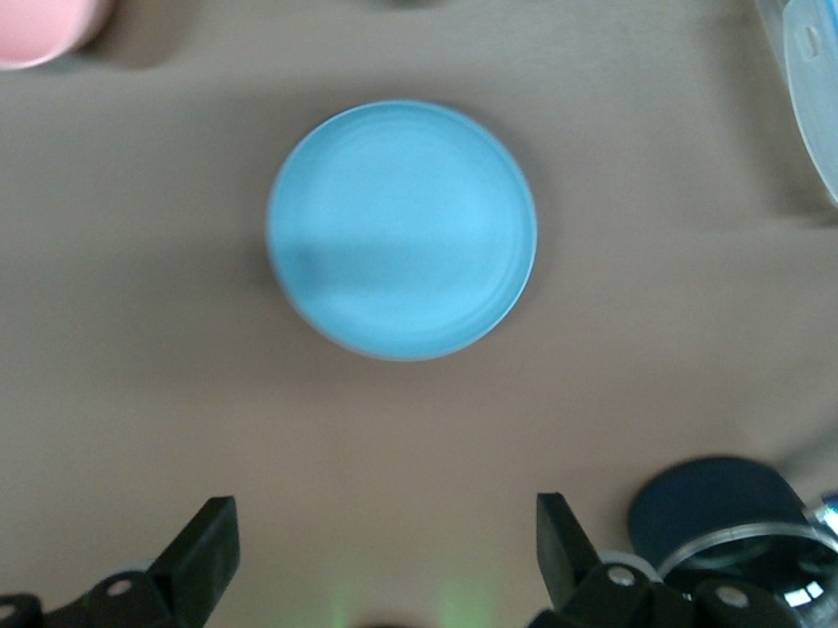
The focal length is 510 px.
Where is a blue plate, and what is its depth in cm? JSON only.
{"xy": [402, 215], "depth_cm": 38.7}
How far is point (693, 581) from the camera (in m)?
0.475
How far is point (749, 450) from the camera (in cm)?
46.6
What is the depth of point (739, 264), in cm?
38.8
